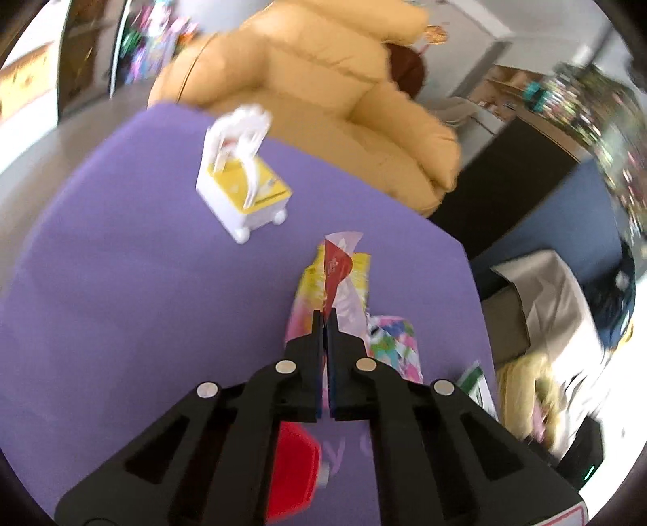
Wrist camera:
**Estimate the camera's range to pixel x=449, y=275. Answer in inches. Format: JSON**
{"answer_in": 13.0}

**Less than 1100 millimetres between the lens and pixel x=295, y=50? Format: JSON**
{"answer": true}

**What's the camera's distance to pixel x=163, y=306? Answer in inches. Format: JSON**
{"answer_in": 5.3}

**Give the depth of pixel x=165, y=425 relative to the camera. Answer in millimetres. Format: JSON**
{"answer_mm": 45}

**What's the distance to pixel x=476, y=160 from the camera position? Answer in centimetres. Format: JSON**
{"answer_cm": 78.5}

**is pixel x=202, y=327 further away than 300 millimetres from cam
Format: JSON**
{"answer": false}

